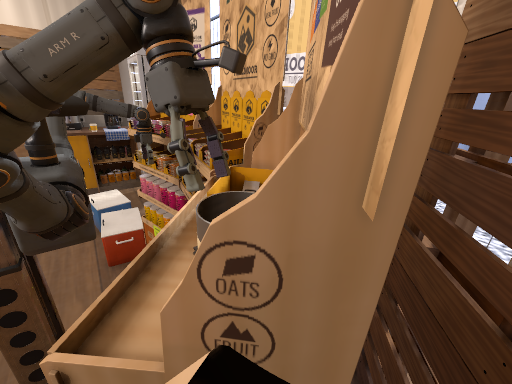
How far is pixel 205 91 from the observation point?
0.320 meters

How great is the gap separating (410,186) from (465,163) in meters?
0.776

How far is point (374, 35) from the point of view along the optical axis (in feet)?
0.291

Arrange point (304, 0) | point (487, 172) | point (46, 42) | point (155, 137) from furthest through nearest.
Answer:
point (304, 0)
point (155, 137)
point (487, 172)
point (46, 42)

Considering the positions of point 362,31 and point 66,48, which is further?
point 66,48

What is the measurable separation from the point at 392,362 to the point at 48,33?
53.68 inches

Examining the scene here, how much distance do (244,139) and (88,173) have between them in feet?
10.716

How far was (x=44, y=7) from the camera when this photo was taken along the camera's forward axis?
2.953 m

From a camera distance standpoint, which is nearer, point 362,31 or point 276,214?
point 362,31

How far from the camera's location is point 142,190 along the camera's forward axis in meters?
1.628

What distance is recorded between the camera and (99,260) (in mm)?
2057

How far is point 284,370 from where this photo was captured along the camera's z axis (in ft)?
0.556

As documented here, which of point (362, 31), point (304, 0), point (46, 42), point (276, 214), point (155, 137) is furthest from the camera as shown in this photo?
point (304, 0)

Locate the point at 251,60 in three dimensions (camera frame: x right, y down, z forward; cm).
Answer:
(-1.7, -49.9, 87.3)

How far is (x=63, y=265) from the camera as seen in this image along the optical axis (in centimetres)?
197.8

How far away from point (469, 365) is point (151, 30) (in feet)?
3.175

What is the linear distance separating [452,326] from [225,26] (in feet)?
4.496

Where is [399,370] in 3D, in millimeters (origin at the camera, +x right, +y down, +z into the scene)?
(553, 688, 886)

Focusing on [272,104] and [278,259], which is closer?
[278,259]

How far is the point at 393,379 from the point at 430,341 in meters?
0.334

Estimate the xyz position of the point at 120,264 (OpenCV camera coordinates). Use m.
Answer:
(-1.193, 0.638, 2.023)

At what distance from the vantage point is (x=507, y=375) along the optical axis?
48.9cm

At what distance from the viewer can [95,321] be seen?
25.7 centimetres
